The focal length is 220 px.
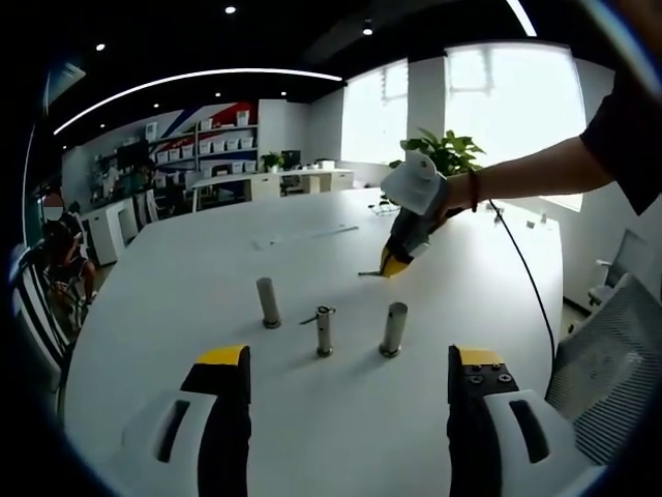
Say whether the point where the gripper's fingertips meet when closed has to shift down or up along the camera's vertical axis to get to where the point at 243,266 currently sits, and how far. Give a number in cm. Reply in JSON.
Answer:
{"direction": "up", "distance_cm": 3.0}

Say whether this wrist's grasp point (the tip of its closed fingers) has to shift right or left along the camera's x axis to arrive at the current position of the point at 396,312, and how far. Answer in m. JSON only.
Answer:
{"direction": "right", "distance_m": 0.047}

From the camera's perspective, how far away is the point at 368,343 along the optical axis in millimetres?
244

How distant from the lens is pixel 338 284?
0.361 m

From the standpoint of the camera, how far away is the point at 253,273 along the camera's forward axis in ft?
1.248

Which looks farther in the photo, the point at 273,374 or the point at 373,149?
the point at 373,149

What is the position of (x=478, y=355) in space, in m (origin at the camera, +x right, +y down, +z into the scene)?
(0.066, 0.051, 0.084)

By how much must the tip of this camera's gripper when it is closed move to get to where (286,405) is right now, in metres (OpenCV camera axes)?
(-0.058, 0.084, 0.047)

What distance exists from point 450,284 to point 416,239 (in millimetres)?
134

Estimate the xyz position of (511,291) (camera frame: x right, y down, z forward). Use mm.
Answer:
(326, 77, 332)

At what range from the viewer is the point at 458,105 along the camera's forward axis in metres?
2.076

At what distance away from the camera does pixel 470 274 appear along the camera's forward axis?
39.5 cm

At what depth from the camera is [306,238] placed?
1.793ft

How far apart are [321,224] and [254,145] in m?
4.973

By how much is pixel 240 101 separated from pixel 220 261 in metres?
5.586

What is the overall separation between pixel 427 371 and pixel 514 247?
1.926 ft

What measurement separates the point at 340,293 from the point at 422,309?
0.418ft

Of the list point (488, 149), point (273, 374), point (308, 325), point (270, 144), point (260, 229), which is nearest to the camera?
point (273, 374)

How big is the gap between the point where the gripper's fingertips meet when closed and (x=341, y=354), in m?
0.125

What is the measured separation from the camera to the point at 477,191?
0.251 m

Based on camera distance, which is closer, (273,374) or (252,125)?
(273,374)

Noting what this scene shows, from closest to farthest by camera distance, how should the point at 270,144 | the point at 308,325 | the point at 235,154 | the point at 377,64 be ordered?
the point at 308,325, the point at 377,64, the point at 235,154, the point at 270,144

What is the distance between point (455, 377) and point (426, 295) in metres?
0.270

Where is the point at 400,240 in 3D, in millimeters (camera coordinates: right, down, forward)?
(88, -18, 336)

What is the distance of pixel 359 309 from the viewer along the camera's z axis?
30.3 centimetres

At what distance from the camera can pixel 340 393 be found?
0.179 metres

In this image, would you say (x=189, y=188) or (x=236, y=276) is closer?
(x=236, y=276)
